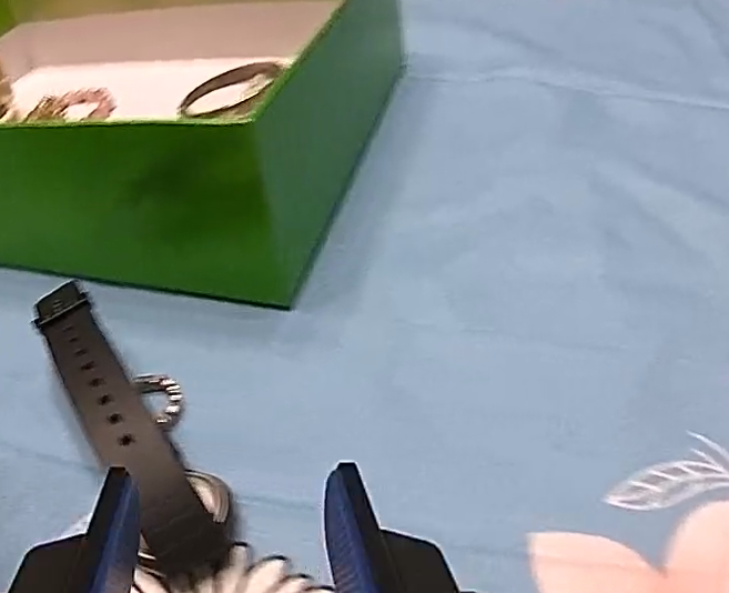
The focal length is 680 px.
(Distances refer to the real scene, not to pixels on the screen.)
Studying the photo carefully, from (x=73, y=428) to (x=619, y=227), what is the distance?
0.22 meters

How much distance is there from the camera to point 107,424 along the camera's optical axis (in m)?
0.17

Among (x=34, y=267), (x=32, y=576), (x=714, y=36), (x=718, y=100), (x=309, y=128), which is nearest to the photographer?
(x=32, y=576)

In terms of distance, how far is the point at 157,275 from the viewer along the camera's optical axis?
0.24 m

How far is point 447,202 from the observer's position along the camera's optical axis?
27.9 cm

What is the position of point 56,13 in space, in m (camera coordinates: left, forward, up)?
(0.200, 0.398, 0.194)

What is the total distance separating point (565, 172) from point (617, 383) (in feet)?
0.38

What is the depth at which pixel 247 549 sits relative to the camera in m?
0.17

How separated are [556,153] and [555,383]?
13.3 centimetres

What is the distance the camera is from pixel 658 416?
19.6 centimetres

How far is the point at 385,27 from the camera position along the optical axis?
1.054 ft

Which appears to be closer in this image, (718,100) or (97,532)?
(97,532)

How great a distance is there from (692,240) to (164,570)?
0.741ft

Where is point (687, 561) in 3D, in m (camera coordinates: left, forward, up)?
(-0.091, 0.162, -0.070)

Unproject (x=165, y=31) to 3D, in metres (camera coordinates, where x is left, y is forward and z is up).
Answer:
(0.119, 0.393, 0.168)

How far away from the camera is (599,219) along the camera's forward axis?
0.27 m

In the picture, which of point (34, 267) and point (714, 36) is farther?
point (714, 36)

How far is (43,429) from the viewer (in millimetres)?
206

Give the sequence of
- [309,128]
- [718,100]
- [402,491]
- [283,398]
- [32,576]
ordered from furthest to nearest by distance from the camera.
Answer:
[718,100] > [309,128] > [283,398] > [402,491] > [32,576]

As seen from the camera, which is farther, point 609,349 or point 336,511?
point 609,349

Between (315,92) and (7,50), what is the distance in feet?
0.99

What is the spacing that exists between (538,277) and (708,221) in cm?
8.8

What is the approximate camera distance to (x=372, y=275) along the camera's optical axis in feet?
0.82
